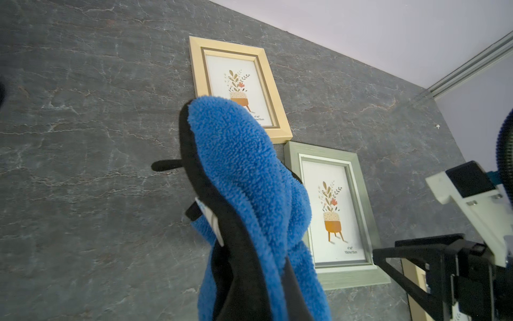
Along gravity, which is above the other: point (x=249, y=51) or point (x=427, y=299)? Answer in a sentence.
Of point (x=249, y=51) and point (x=427, y=299), point (x=427, y=299) is higher.
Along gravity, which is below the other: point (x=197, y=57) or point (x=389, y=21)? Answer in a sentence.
The one that's lower is point (x=197, y=57).
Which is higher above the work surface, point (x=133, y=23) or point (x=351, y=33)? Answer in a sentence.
The one that's higher is point (x=351, y=33).
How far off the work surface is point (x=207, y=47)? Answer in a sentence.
Point (x=207, y=47) is 2.0 cm above the work surface.
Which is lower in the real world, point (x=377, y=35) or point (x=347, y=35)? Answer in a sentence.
The one that's lower is point (x=347, y=35).
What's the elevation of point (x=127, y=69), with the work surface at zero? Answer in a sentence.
Relative to the work surface, the height of point (x=127, y=69) is 0.0 cm.
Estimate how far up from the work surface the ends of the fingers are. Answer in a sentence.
The fingertips are 14.2 cm off the work surface.
